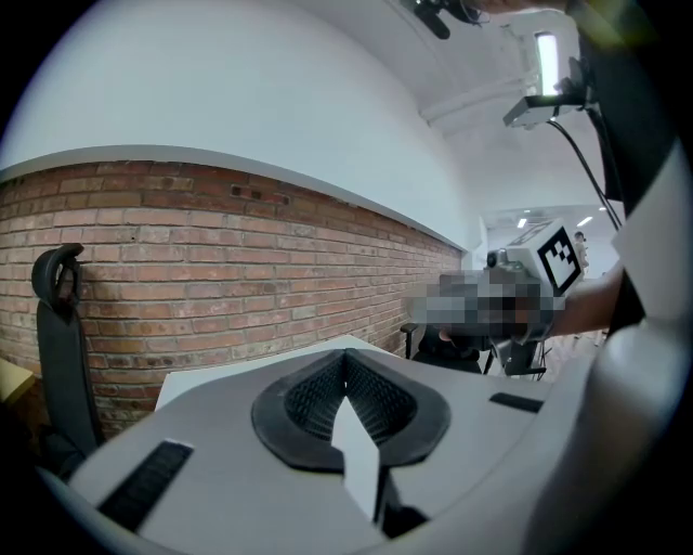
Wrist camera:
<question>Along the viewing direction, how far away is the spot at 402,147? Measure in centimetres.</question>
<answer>Approximately 88.5 cm</answer>
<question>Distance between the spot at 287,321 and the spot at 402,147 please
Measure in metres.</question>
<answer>Approximately 1.213 m</answer>
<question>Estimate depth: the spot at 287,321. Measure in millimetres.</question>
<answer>Approximately 614 mm</answer>
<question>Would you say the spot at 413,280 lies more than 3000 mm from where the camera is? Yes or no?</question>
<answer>No</answer>
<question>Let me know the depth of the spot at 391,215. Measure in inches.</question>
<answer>Approximately 35.3 in</answer>
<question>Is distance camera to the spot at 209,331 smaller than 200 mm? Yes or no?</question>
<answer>No</answer>
